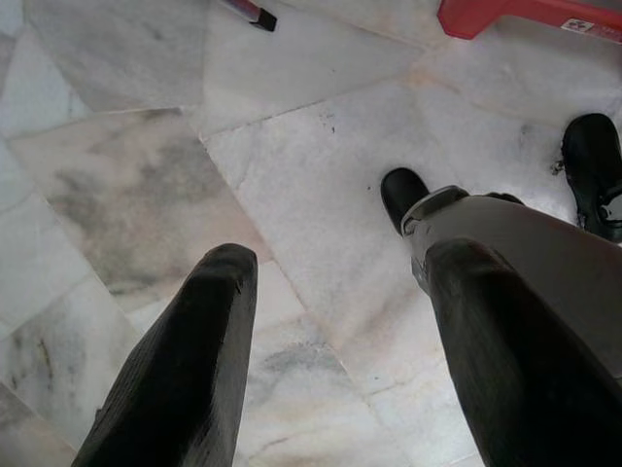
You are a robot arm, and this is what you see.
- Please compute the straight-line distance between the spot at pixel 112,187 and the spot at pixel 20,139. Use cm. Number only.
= 18
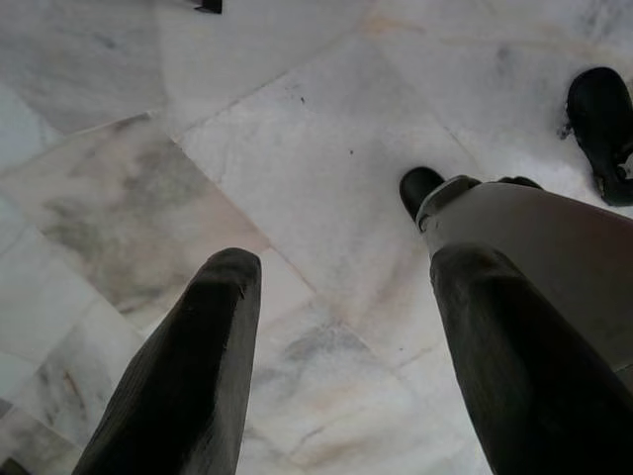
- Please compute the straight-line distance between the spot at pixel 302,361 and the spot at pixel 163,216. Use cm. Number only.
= 34
